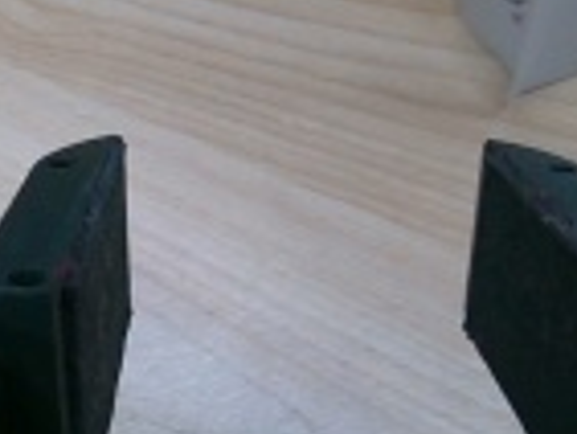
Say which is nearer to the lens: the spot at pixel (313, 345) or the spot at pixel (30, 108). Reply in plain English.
That would be the spot at pixel (313, 345).
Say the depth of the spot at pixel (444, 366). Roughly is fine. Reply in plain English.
That's 6 inches.
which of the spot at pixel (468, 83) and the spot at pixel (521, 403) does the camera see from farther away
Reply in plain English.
The spot at pixel (468, 83).
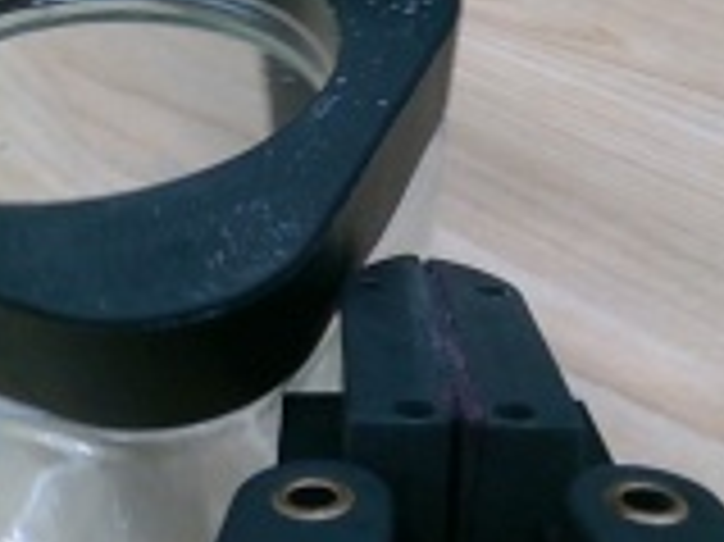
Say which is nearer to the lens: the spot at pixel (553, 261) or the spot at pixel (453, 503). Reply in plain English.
That would be the spot at pixel (453, 503).
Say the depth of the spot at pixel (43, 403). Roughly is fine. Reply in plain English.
That's 3 inches.
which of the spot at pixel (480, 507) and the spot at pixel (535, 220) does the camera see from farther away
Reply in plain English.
The spot at pixel (535, 220).
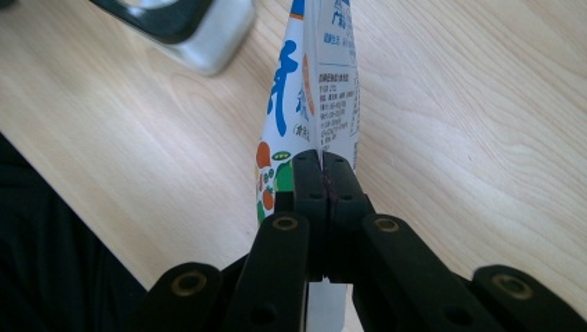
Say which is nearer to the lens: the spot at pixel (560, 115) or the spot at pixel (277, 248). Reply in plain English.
That would be the spot at pixel (277, 248).
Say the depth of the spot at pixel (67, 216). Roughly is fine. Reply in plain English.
That's 11 inches.
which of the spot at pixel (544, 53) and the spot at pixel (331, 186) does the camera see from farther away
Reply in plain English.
The spot at pixel (544, 53).
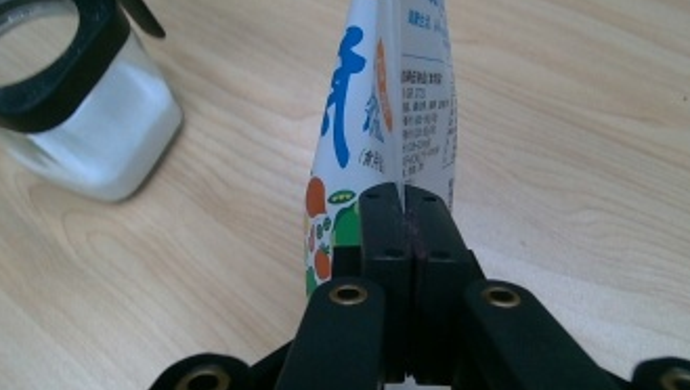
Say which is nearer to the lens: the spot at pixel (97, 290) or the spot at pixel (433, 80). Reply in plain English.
That would be the spot at pixel (433, 80).
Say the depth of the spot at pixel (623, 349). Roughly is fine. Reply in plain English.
That's 8 inches.
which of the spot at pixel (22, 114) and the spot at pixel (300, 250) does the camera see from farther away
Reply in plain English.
The spot at pixel (300, 250).
